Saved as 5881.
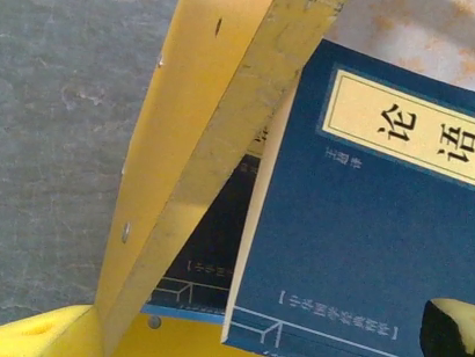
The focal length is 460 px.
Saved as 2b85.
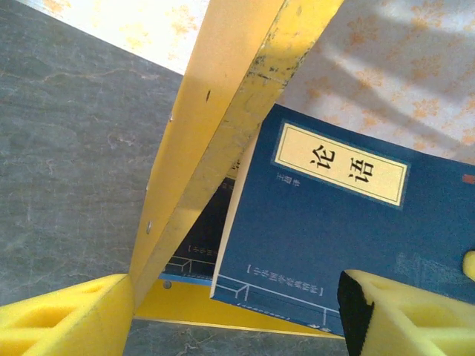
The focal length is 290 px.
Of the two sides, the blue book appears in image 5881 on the right.
